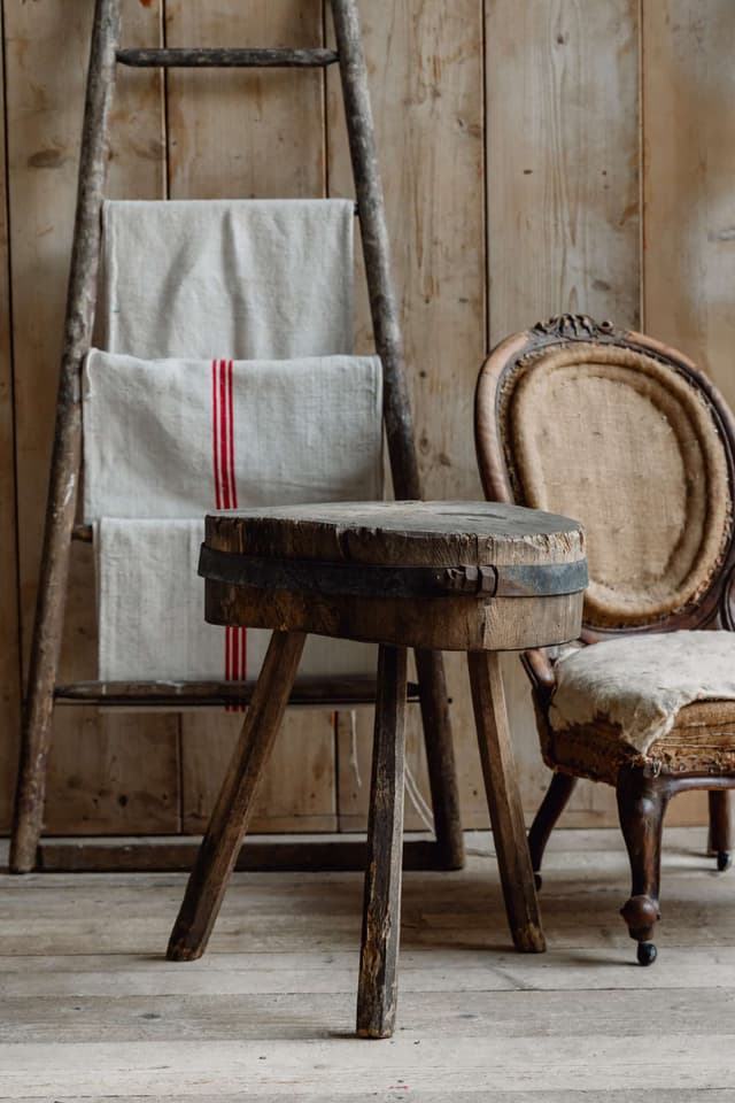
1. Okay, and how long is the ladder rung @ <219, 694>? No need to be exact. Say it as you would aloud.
Fifty-five centimetres
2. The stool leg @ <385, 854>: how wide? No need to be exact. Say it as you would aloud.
Four centimetres
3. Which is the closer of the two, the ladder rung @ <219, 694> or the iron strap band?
The iron strap band
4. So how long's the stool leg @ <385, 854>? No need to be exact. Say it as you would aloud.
Forty-eight centimetres
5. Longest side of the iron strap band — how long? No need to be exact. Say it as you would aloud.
Forty-six centimetres
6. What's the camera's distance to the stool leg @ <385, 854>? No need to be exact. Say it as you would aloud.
Two hundred thirty-nine centimetres
